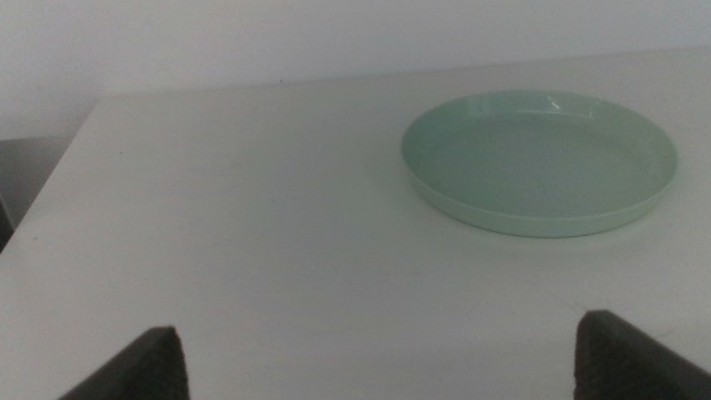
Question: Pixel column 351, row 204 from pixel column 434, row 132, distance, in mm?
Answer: 107 mm

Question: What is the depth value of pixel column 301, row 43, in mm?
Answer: 613 mm

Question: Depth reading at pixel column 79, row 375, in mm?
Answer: 324 mm

